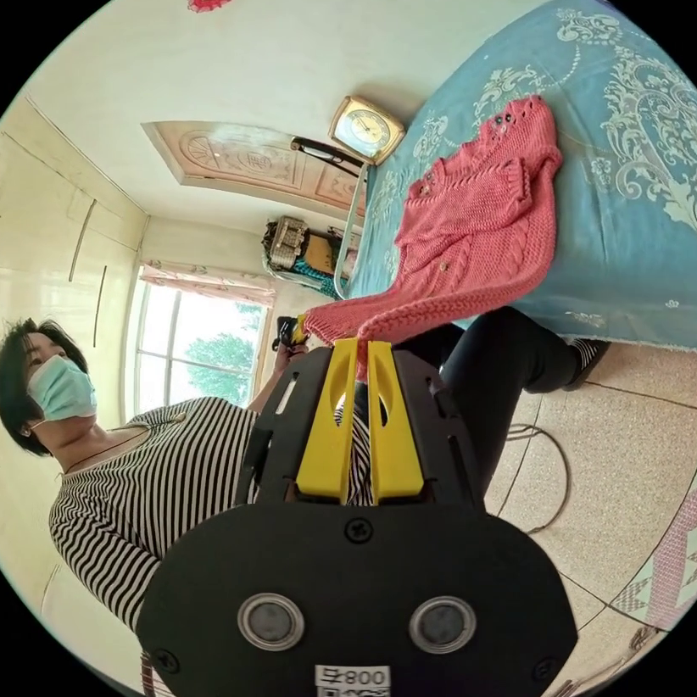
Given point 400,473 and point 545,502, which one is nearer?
point 400,473

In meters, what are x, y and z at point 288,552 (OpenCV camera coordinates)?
(-0.014, 0.045, 0.040)

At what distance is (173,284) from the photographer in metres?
2.786

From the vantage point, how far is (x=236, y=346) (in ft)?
10.959

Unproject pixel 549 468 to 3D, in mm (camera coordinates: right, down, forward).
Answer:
(680, 412, 569)

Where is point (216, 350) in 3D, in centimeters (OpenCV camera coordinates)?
(-199.2, 3.0, 329.5)

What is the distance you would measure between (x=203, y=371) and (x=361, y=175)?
11.231 feet

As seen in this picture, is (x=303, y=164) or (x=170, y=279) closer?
(x=303, y=164)

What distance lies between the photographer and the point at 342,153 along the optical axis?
1.262 meters

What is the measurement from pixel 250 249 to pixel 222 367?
1786 millimetres

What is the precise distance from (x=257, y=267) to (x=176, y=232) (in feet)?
4.608

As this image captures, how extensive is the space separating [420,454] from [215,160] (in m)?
2.578

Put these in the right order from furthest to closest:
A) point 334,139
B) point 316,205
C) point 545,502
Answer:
point 316,205, point 334,139, point 545,502

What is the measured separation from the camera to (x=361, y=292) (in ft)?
3.457

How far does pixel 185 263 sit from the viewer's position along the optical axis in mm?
2825

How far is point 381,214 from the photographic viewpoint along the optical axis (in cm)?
101.0

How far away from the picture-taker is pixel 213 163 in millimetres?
1593

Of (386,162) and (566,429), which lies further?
(386,162)

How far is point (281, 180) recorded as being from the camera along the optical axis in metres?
1.832

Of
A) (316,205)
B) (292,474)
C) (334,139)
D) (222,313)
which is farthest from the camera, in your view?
(222,313)

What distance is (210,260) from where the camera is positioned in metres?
2.922

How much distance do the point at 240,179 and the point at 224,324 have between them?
6.677 feet

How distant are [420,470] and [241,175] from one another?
264.1 centimetres
